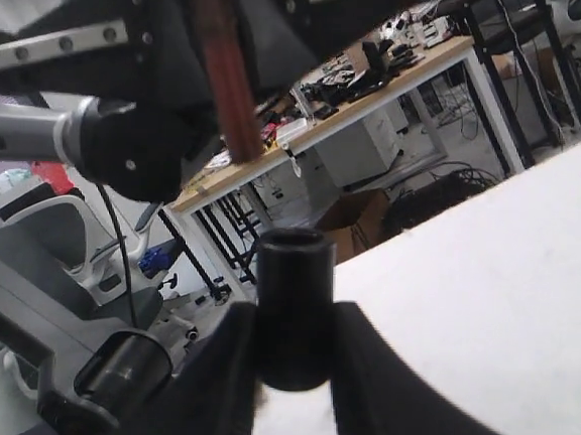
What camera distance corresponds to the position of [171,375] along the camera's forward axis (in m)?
0.451

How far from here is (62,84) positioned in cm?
17.4

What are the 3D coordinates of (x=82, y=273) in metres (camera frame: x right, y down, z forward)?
(-1.033, 0.277, 2.480)

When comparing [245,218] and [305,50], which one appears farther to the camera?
[245,218]

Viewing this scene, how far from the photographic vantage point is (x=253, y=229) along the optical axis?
135.21 inches

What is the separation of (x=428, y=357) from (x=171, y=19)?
412mm

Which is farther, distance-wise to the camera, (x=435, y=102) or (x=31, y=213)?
(x=435, y=102)

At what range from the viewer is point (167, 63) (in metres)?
0.164

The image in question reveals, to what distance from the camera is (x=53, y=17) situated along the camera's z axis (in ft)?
0.557

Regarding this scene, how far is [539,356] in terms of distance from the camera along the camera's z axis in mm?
407

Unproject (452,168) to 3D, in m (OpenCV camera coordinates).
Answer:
(0.913, -0.276, 2.777)

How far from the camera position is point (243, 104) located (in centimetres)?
11.1

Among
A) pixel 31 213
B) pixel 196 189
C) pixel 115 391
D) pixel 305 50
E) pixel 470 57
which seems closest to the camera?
pixel 305 50

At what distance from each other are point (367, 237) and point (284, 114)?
2.150ft

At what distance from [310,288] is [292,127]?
1851mm

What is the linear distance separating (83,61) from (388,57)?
1844mm

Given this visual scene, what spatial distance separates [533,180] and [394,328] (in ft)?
0.938

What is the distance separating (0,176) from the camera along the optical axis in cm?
339.7

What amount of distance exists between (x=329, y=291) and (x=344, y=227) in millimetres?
2289

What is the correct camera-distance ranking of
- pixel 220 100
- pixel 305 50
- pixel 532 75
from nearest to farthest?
pixel 220 100, pixel 305 50, pixel 532 75

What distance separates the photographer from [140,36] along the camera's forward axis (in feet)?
0.534

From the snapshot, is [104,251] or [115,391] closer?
[115,391]

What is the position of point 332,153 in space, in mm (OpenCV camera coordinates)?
(282, -432, 3306)
